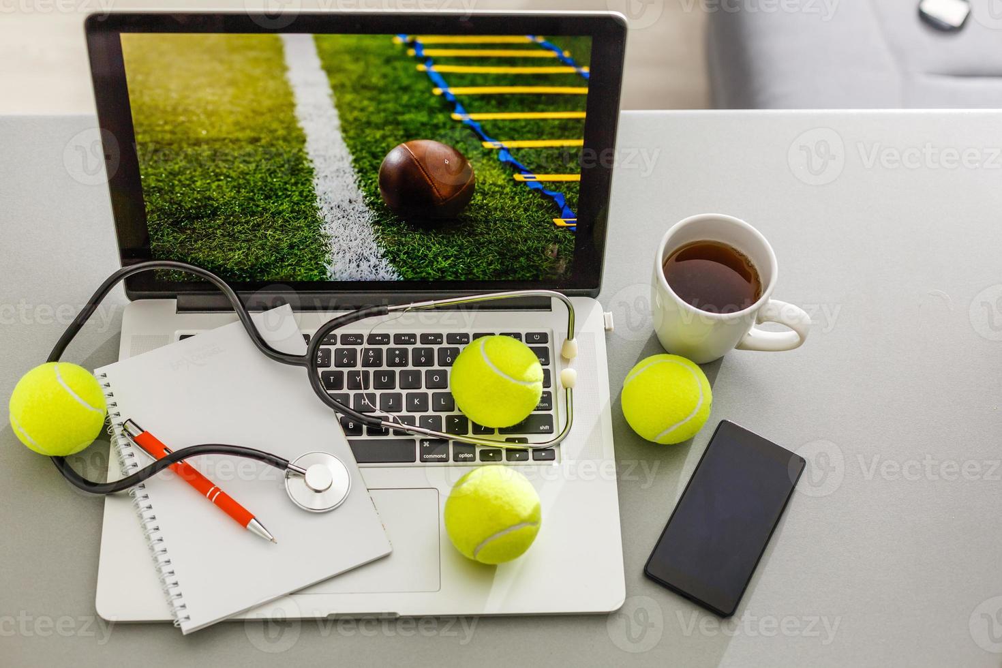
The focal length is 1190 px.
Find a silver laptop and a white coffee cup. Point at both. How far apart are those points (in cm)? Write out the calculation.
Silver laptop: at (382, 234), depth ≈ 86.7 cm
White coffee cup: at (726, 326), depth ≈ 80.0 cm
Offset across the image ≈ 24.7 cm
Depth offset = 86.7 - 80.0 = 6.7 cm
Total distance = √(offset across the image² + depth offset²) = √(24.7² + 6.7²) = 25.6 cm
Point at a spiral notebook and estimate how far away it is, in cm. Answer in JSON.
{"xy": [243, 418], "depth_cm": 81.3}
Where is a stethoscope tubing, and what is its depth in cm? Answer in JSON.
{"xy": [291, 360], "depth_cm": 81.8}
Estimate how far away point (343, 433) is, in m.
0.81
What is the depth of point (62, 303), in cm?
87.5
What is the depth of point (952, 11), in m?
1.15
